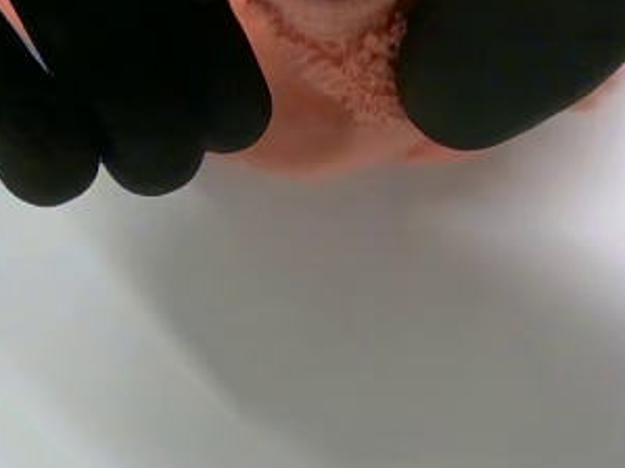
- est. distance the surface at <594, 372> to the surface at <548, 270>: 28 millimetres
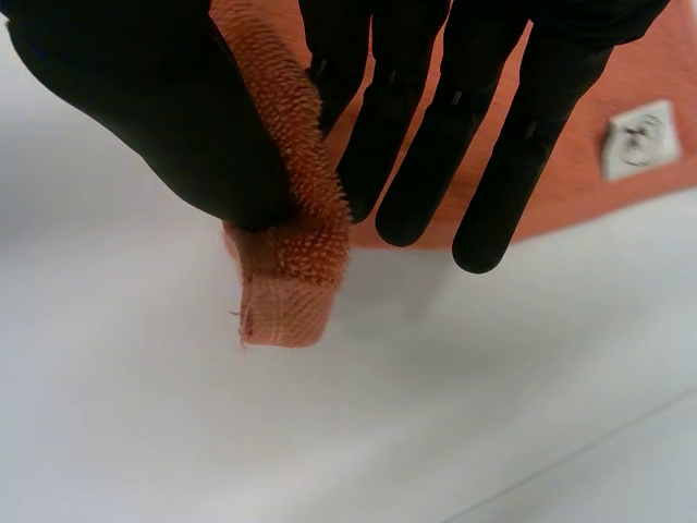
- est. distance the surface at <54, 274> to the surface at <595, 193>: 271 millimetres
